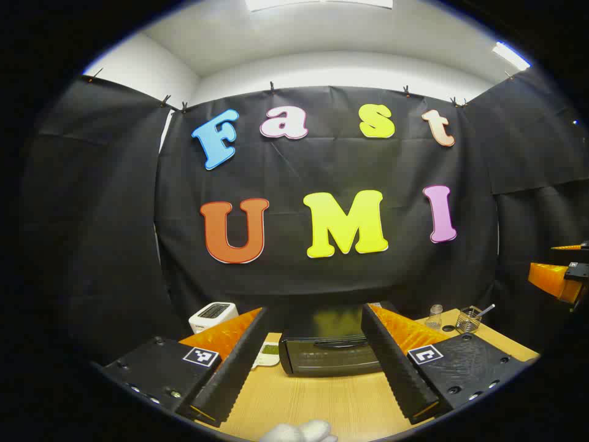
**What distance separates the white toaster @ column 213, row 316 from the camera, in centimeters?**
52.7

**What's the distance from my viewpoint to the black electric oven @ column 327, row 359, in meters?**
0.345

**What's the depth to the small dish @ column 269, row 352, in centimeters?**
50.2

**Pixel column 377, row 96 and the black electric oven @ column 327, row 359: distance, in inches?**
50.0

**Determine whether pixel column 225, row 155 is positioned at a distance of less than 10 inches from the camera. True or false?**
false

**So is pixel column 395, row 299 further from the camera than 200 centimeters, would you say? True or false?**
false

